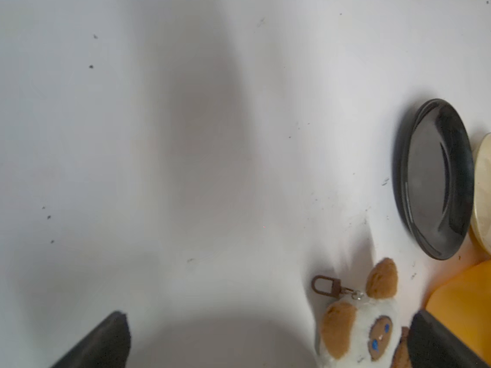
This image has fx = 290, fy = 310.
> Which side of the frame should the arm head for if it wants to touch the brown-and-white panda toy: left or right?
Right
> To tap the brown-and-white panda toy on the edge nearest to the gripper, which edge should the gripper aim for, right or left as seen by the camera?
Left
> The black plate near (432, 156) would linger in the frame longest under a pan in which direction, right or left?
Right
